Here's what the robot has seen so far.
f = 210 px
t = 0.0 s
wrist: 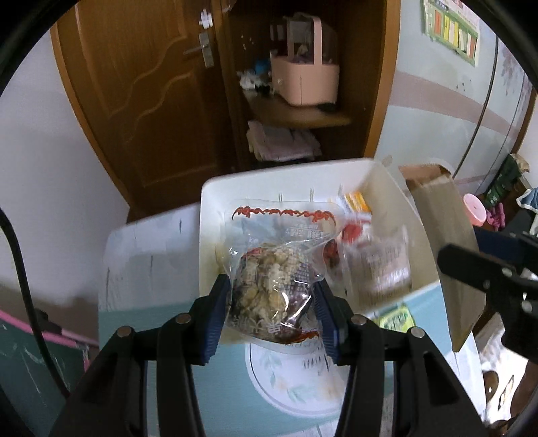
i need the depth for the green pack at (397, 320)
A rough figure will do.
23 cm
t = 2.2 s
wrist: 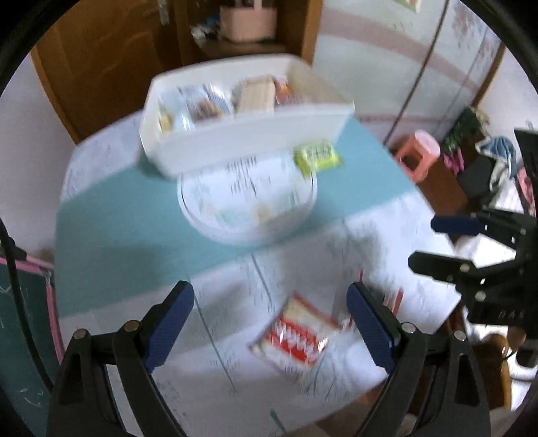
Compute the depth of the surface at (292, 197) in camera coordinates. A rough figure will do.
28 cm
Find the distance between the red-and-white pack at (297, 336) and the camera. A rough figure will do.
20 cm
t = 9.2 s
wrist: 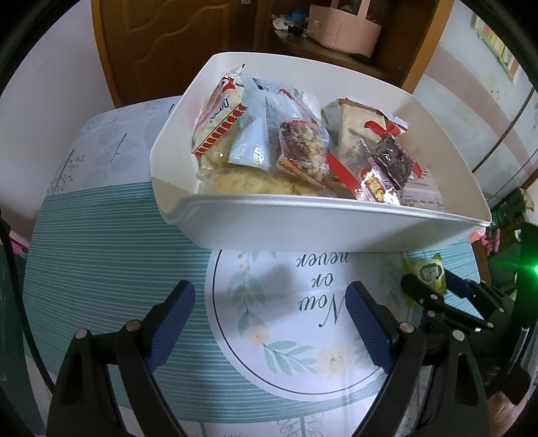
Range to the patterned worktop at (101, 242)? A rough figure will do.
16 cm
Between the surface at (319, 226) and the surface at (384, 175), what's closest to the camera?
the surface at (319, 226)
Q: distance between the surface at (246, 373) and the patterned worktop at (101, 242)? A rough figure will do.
18 cm
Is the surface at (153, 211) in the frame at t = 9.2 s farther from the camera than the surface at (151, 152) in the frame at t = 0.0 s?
nope
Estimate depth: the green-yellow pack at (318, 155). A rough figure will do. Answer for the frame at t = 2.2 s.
30 cm
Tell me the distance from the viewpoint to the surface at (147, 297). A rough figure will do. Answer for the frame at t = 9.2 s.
15 cm
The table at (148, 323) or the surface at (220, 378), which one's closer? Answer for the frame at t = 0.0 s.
the surface at (220, 378)
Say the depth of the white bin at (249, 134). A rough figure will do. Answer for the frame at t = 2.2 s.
25 cm
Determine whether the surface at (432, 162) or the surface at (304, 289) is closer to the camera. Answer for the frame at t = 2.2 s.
the surface at (304, 289)
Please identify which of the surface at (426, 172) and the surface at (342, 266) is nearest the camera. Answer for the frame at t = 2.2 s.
the surface at (342, 266)
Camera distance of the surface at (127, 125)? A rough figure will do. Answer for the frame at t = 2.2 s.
35 cm
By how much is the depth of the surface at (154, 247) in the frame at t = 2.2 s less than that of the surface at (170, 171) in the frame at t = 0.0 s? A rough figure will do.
94 cm
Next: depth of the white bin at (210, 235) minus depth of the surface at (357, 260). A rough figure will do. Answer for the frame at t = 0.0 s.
5 cm
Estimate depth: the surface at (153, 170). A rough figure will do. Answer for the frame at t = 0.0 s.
113 cm
